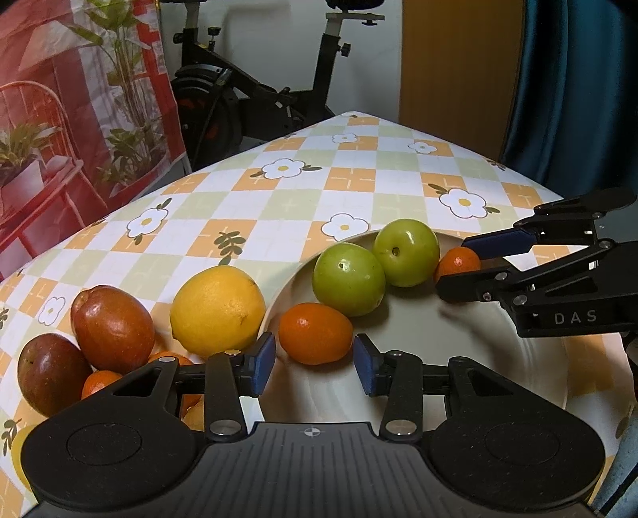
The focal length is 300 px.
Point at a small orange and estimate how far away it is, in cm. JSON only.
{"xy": [315, 333], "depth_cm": 16.1}
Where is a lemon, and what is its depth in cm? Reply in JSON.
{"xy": [218, 310], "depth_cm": 16.2}
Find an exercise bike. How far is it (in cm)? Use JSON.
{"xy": [215, 119], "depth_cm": 112.4}
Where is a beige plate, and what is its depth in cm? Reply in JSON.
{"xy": [413, 320], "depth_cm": 19.4}
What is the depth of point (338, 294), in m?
0.177
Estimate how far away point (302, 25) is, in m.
0.982
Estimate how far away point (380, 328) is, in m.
0.192
